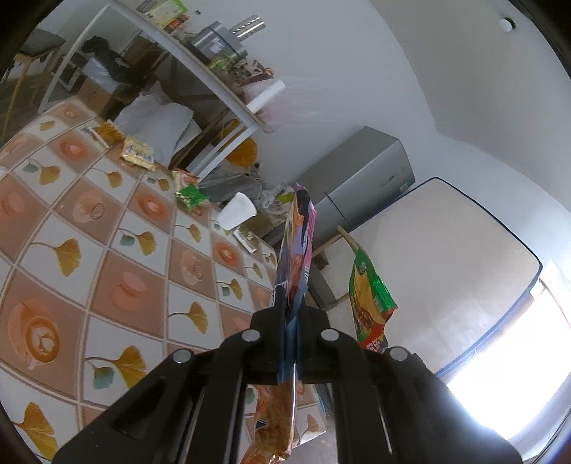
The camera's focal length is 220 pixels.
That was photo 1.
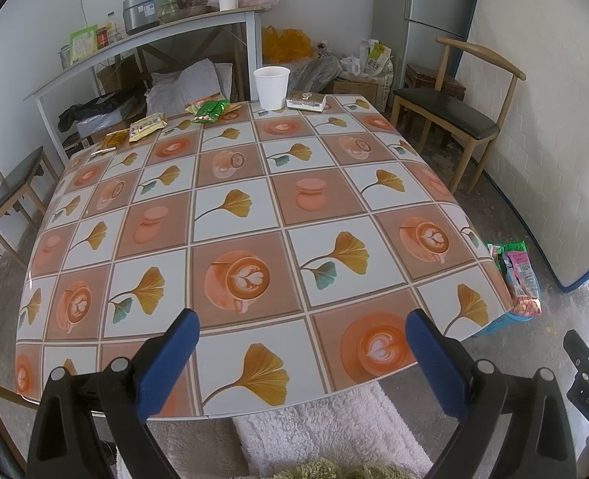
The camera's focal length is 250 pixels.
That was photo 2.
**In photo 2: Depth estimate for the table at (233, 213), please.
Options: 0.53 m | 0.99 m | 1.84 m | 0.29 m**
0.29 m

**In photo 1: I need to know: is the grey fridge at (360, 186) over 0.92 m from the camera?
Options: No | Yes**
Yes

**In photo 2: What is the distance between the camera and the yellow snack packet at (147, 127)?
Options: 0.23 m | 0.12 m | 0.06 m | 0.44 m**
0.44 m

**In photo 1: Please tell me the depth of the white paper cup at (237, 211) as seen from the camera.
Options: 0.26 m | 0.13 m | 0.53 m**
0.53 m

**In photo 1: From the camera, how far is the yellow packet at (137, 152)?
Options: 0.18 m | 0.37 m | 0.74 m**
0.37 m

